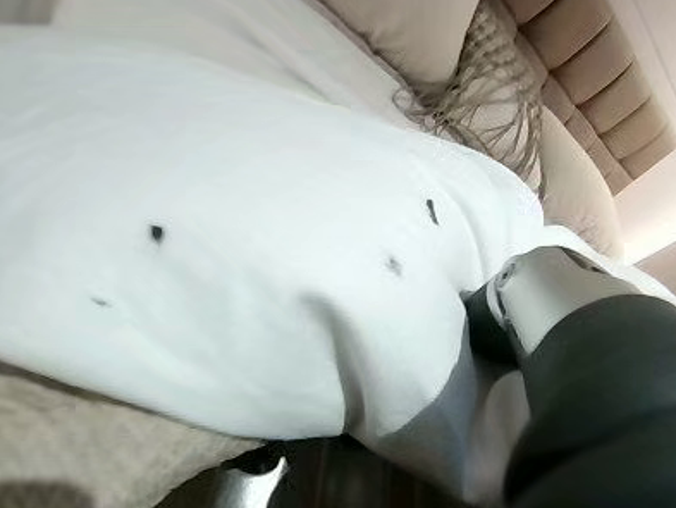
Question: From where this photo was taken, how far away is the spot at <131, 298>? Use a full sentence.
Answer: In this image, the depth of the spot at <131, 298> is roughly 10.1 cm.

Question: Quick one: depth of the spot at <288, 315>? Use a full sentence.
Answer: The camera is separated from the spot at <288, 315> by 10.0 cm.

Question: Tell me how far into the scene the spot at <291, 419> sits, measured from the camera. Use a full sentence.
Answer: The spot at <291, 419> has a depth from the camera of 10.4 cm.

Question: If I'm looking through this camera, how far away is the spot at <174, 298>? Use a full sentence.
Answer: The spot at <174, 298> is at a depth of 10.1 cm.

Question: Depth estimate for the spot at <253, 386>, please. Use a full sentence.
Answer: Along the camera's viewing axis, the spot at <253, 386> is 10.2 cm out.

